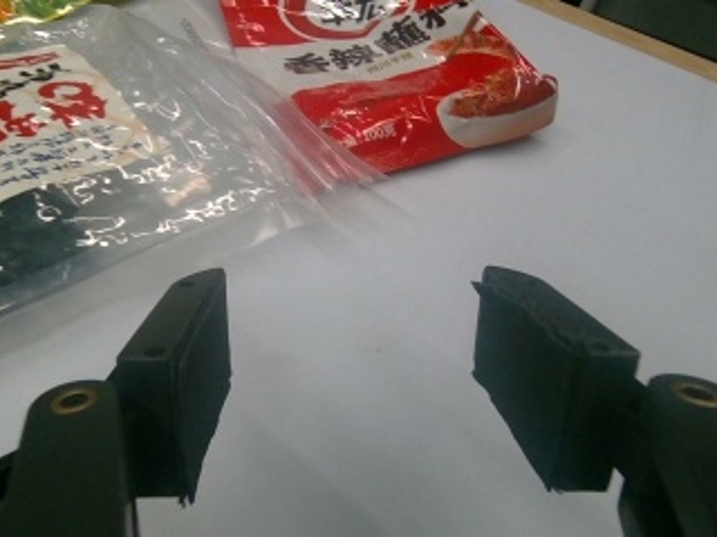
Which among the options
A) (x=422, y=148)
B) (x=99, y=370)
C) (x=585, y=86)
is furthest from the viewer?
(x=585, y=86)

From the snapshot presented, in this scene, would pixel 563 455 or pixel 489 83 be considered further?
pixel 489 83

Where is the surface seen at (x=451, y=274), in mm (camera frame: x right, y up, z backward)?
(38, -2, -206)

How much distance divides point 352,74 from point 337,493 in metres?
0.208

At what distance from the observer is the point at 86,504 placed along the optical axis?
4.7 centimetres

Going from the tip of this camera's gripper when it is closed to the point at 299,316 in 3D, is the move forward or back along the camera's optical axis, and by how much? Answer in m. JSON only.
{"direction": "forward", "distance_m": 0.066}

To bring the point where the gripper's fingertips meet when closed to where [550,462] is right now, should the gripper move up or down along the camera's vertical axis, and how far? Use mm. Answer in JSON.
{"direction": "down", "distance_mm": 24}

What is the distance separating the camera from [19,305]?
0.148m

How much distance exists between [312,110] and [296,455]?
16.2 cm

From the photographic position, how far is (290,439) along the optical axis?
0.496ft

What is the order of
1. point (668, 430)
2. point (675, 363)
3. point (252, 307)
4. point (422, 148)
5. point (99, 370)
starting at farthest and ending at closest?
point (422, 148) > point (675, 363) > point (252, 307) > point (99, 370) > point (668, 430)

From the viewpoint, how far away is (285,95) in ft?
0.830

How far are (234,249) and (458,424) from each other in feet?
0.345

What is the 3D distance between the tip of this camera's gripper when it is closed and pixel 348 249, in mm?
92

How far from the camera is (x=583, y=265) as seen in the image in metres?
0.224

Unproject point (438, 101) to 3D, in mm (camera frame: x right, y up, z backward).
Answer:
(37, 79, -235)

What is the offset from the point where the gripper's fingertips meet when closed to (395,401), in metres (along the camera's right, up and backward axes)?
(0.014, -0.039, -0.054)

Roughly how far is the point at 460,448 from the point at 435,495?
0.70 inches

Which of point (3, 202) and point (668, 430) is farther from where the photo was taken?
point (3, 202)

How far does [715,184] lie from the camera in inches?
11.14

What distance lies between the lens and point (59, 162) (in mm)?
176

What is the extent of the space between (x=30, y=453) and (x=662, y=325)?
22.6cm

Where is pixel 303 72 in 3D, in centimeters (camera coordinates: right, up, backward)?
(-3.1, 10.8, -26.7)

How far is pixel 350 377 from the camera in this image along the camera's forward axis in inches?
6.64

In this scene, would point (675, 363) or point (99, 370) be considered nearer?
point (99, 370)

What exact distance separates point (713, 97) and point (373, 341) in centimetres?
32.0

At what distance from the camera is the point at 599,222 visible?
244mm
